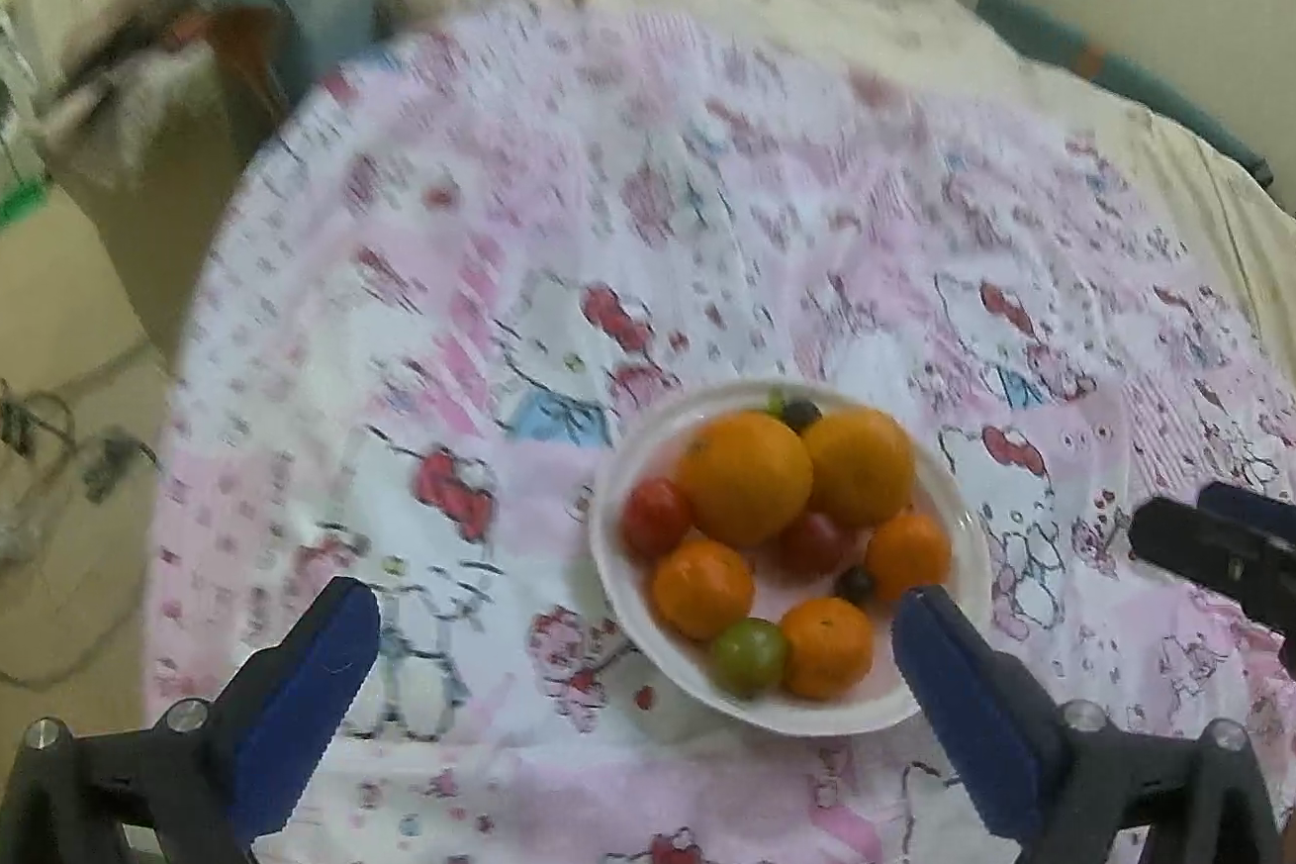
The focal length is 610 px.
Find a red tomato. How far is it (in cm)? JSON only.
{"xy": [655, 525], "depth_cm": 25.3}
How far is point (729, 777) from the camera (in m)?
0.213
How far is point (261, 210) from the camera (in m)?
0.331
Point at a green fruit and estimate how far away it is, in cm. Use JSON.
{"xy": [748, 653], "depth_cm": 21.9}
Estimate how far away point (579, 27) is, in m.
0.629
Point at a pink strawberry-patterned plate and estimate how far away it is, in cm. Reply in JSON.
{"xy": [879, 703], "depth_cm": 21.8}
